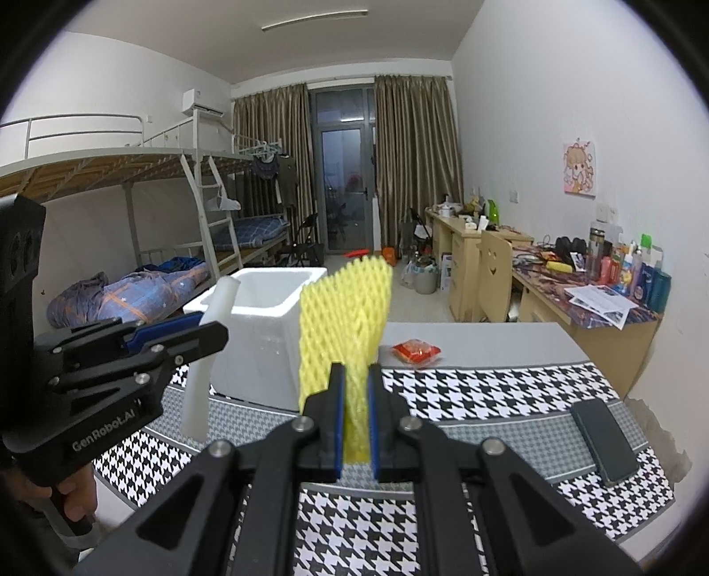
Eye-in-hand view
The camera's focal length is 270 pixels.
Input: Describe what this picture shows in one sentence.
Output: A gripper holds a yellow netted foam piece above a table with a black-and-white patterned cloth, in a dorm-like room with bunk beds, desks and curtains.
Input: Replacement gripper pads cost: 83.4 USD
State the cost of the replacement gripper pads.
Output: 83.4 USD
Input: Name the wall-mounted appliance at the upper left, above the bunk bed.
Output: an air conditioner
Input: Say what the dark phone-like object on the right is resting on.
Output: the black-and-white patterned cloth
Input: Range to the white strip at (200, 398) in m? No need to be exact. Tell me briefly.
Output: About 0.13m from the camera.
